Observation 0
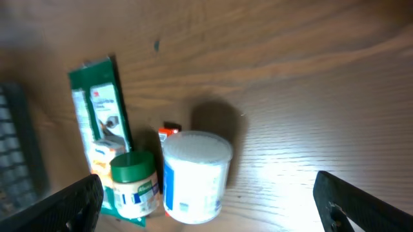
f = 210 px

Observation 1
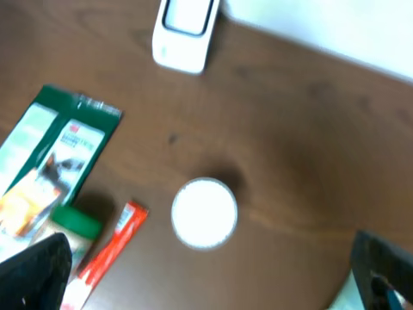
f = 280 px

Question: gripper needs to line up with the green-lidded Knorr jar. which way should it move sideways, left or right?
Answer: left

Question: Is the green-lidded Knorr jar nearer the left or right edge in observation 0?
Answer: left

